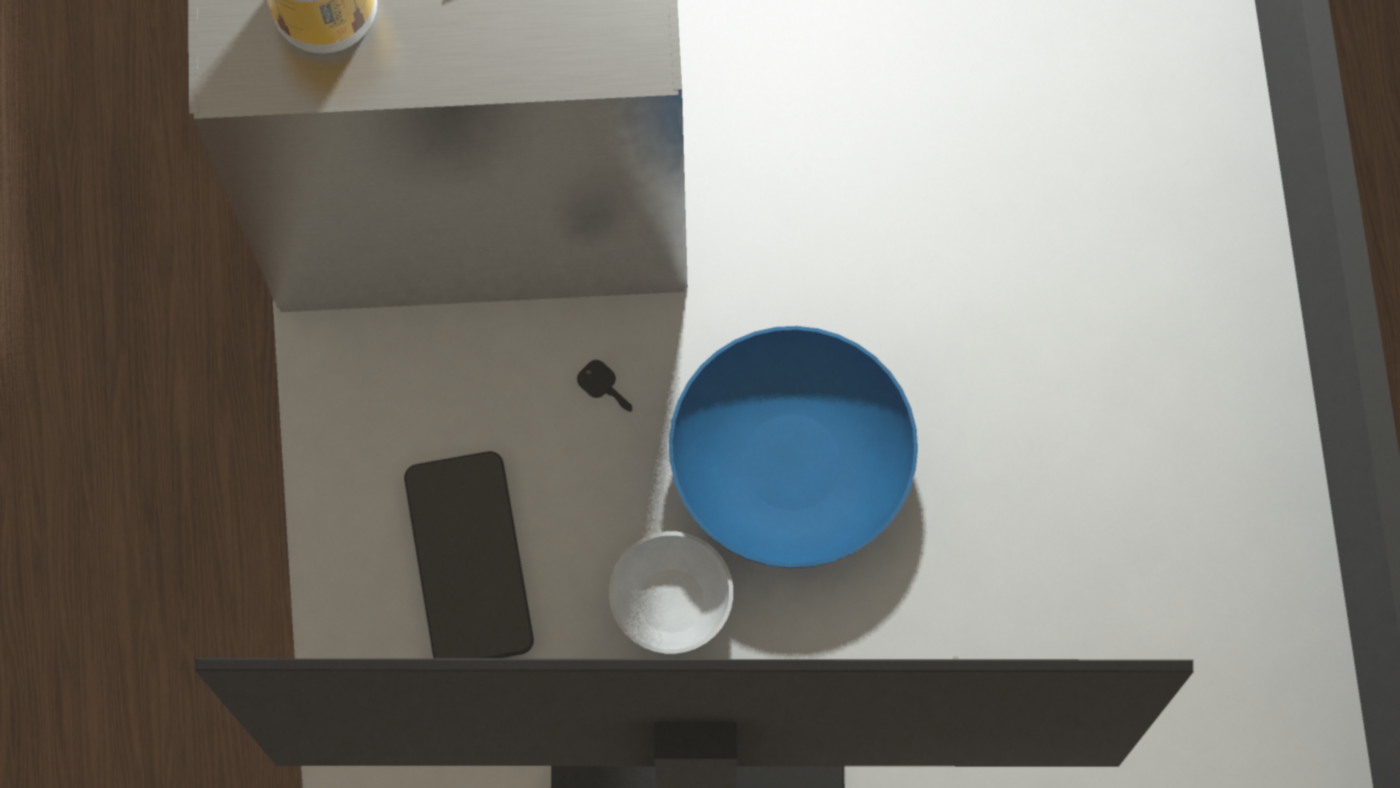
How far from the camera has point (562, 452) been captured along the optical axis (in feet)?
8.121

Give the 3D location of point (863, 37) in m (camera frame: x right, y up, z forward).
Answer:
(0.131, 0.285, 2.566)

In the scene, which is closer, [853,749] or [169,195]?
[853,749]

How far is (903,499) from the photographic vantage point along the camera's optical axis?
240.7 cm

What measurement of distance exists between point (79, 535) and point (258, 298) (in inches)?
11.39

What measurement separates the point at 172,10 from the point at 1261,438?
4.248 feet

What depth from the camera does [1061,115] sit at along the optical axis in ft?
8.357

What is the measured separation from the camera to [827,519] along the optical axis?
8.051 ft

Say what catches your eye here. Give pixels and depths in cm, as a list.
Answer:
- phone (468, 557): 244.5 cm

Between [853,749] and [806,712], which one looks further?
[853,749]

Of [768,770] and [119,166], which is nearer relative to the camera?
[768,770]

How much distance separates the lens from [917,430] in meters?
2.479

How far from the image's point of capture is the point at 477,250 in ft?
7.818

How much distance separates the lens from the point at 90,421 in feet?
10.222

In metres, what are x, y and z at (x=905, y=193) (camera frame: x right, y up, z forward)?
(0.162, 0.158, 2.530)

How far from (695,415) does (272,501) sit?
2.507 ft

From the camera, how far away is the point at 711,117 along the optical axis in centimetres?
254.8

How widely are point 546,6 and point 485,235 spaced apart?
28.5 cm
